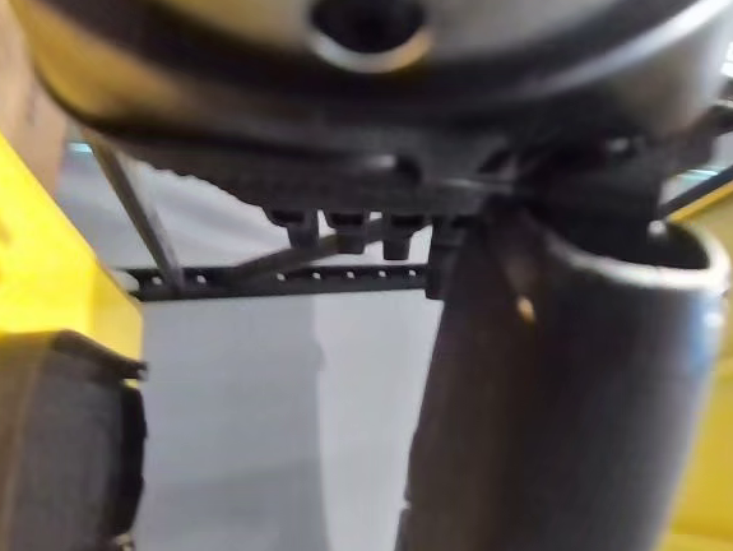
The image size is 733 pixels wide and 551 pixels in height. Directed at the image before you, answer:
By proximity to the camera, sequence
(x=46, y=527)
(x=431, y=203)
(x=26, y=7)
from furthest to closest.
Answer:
(x=46, y=527)
(x=431, y=203)
(x=26, y=7)

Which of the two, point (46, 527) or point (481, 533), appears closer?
point (481, 533)

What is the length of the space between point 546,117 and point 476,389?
0.041m

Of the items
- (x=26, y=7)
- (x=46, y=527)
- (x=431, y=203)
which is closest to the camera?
(x=26, y=7)

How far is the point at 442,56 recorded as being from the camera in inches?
1.80

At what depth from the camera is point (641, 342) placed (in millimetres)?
48

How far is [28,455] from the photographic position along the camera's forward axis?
0.562 feet

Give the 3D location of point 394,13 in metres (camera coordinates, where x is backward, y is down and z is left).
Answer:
(-0.045, -0.030, -0.003)

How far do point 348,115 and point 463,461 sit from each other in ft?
0.185

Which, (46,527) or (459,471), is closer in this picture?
(459,471)

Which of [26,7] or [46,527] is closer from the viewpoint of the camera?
[26,7]

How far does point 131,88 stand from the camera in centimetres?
4.8

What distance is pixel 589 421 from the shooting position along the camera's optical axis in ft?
0.166

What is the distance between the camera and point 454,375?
0.065 metres

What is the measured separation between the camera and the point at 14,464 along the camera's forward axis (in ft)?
0.538

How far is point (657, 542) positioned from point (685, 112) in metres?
0.062

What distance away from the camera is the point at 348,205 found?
0.067 meters

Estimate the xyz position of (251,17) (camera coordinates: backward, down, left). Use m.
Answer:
(-0.044, -0.029, 0.013)

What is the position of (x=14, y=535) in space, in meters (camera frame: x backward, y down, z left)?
(-0.163, 0.114, 0.154)

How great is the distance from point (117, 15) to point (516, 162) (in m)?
0.052

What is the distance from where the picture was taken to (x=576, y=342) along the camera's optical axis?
0.050 meters
